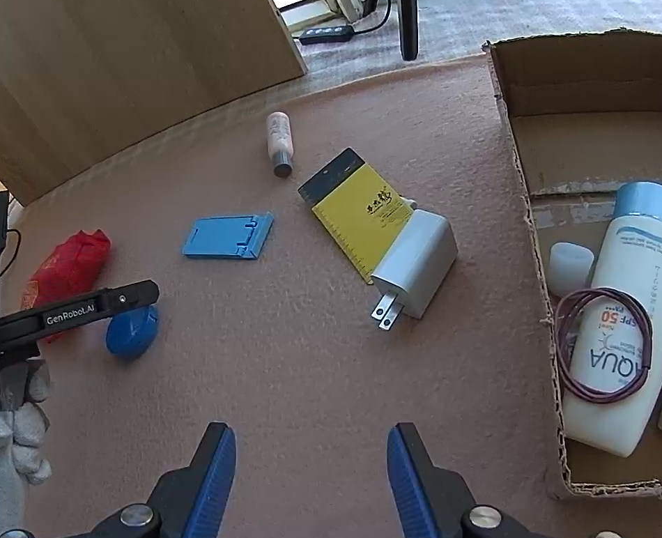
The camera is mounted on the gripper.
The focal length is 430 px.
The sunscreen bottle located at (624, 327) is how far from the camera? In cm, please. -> 15.1 centimetres
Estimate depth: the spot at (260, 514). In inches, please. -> 8.0 inches
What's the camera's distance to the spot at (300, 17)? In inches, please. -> 19.3 inches
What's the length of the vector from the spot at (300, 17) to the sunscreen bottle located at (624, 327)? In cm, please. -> 51.4 centimetres
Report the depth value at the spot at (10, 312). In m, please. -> 0.446 metres
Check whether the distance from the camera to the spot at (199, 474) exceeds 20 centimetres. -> No
